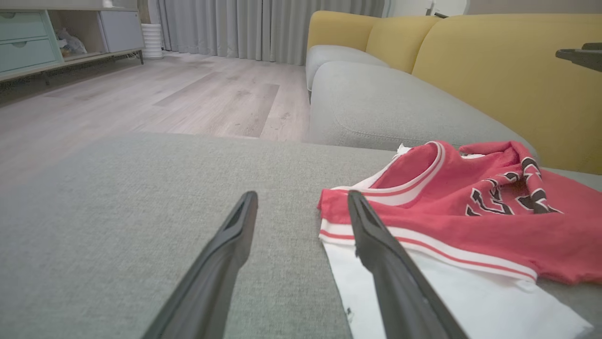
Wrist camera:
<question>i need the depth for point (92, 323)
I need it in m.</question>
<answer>0.123 metres</answer>
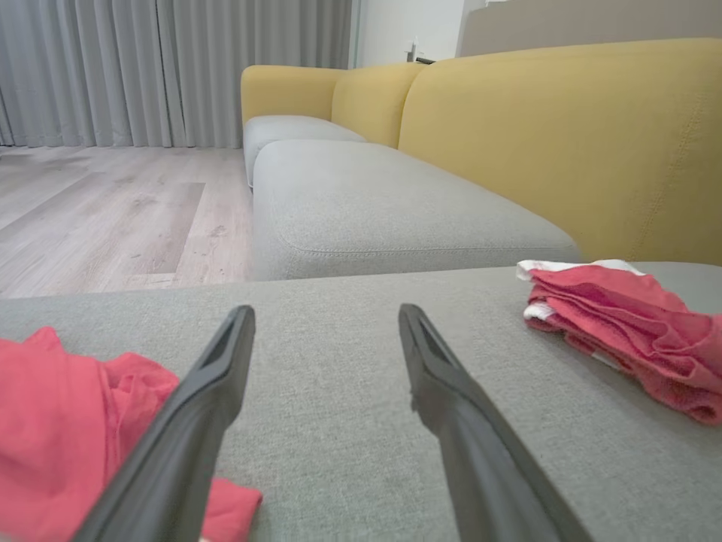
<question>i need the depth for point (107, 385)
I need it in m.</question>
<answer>0.149 metres</answer>
